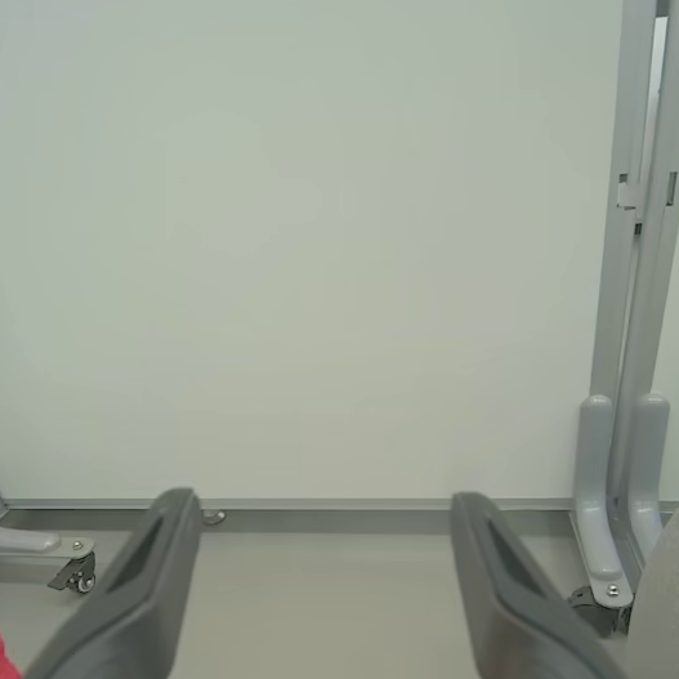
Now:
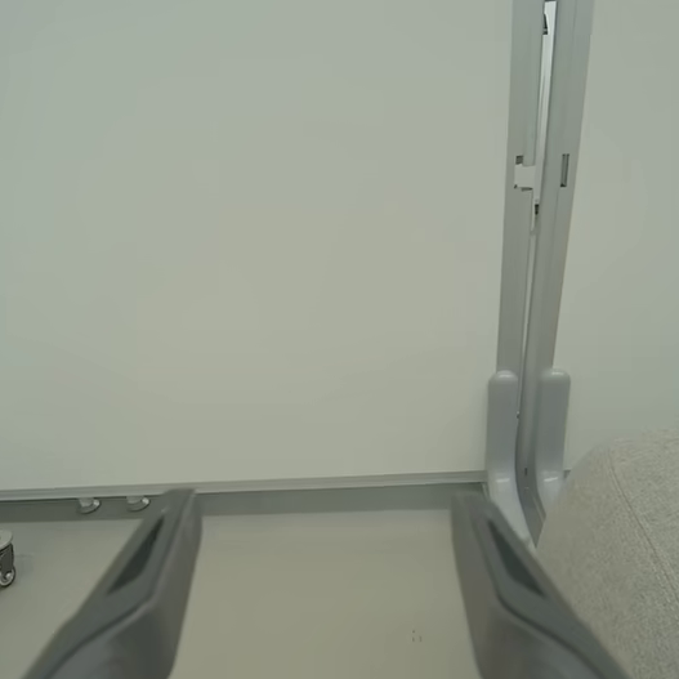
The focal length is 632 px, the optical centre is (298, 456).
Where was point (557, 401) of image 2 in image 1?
[654, 428]
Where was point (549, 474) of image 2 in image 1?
[643, 505]
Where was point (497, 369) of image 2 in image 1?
[591, 393]
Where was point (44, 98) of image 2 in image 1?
[145, 120]
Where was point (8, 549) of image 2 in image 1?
[90, 557]
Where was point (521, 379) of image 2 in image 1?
[615, 404]
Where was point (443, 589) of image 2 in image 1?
hidden
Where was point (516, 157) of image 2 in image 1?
[619, 176]
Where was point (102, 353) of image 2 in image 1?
[188, 368]
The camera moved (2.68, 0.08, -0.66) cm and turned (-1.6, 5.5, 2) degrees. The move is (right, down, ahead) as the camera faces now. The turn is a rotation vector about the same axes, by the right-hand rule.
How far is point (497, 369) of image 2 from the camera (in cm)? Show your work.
In image 1: (591, 393)
Lens distortion: small
Corrected for the turn = (591, 393) rotated by (1.6, -5.5, -2) degrees = (519, 369)
Shift in x = 519 − 497 = 22 px
Pixels from centre = 519 − 298 = 221 px
Depth = (focal length × move right − pixels from centre × move ahead) / shift = (632 × 2.68 − 221 × (-0.66)) / 22 = (1693.76 − (-145.86)) / 22 = 1839.62 / 22 = 83.6 cm
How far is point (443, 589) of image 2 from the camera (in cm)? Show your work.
In image 1: hidden, so can't triangulate
Depth ≈ 83.3 cm
